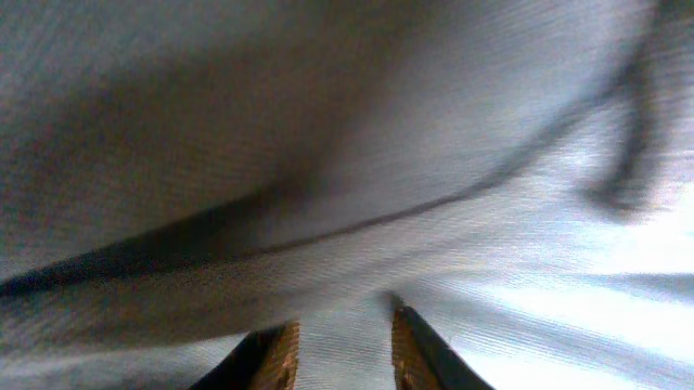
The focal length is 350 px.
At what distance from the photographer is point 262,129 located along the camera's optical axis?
0.261 feet

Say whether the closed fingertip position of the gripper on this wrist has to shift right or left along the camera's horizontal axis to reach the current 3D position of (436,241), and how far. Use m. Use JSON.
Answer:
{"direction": "right", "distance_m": 0.024}

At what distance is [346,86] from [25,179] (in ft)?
0.250

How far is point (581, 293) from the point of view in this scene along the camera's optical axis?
104 millimetres

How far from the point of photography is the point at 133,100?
0.250 ft

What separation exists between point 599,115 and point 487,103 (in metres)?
0.032

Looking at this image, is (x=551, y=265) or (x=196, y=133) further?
(x=551, y=265)

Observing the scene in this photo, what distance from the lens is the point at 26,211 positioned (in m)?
0.081

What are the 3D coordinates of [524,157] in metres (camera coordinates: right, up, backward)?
(0.046, 0.010, -0.092)

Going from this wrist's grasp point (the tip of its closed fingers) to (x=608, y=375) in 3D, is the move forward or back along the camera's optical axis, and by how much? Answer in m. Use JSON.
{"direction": "forward", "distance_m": 0.018}

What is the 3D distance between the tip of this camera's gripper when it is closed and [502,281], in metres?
0.046

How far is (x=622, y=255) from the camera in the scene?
100 mm

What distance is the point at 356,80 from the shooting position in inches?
3.09

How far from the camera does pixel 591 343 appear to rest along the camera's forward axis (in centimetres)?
11.0

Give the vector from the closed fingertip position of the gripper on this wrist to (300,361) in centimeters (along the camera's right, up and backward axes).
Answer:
(-1.2, -1.3, -0.5)

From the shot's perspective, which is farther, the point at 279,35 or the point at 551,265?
the point at 551,265

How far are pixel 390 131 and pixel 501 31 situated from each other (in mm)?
36

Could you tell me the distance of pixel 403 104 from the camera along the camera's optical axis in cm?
8.1

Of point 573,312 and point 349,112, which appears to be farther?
point 573,312

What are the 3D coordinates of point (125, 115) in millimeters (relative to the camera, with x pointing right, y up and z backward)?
(-49, 18, -77)

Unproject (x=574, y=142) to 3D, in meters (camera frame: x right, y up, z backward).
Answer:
(0.059, 0.014, -0.091)

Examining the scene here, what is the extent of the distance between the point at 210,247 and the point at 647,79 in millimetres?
116

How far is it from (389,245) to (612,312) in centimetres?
7.6

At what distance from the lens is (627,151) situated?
0.302 feet

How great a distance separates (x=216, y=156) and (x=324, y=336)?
5.6cm
